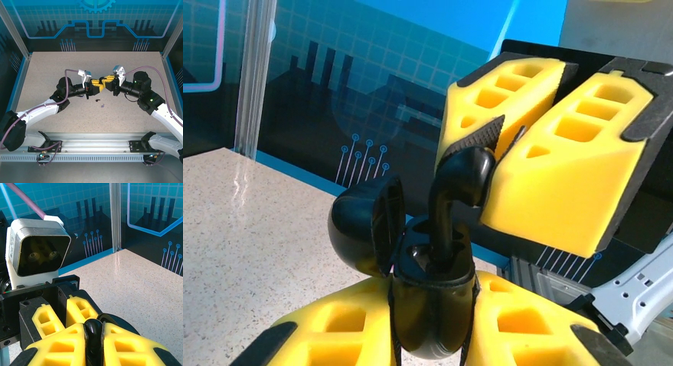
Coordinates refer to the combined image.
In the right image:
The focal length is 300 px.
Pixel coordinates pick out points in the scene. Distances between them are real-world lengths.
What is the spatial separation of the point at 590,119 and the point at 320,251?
513 mm

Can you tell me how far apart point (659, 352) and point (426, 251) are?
29.91 inches

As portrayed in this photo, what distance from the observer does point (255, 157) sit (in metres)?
0.769

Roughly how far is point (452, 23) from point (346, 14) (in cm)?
22.7

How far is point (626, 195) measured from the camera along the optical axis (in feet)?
0.241

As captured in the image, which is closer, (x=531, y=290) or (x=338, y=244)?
(x=338, y=244)

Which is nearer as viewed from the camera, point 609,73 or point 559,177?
point 559,177

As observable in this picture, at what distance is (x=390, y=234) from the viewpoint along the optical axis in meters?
0.085

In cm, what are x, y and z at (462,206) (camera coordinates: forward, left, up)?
(70.8, -8.1, -5.6)

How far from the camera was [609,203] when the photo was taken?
7.1 cm

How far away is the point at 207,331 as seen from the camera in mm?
341

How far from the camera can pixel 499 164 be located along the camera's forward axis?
68mm

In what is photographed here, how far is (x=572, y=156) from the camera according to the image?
0.067m

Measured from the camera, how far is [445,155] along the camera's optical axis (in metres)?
0.074

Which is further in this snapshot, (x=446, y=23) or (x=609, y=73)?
(x=446, y=23)

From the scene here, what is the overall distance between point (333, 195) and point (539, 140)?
687 millimetres

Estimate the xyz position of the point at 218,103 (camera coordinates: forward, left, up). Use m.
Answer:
(0.652, 0.464, 0.176)
